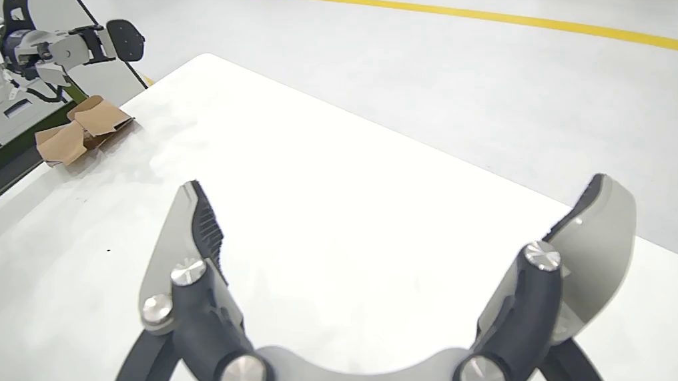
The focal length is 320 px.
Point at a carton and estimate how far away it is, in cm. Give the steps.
Pixel: (97, 119)
Edges: (42, 156), (116, 107)
Apparent span = √((116 - 42)² + (156 - 107)²) = 89 px
True span ≈ 13.2 cm
Depth = focal length × true span / apparent span = 320 × 13.2 / 89 = 47.5 cm
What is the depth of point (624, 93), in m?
1.233
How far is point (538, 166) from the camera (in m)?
1.081
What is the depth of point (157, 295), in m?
0.074
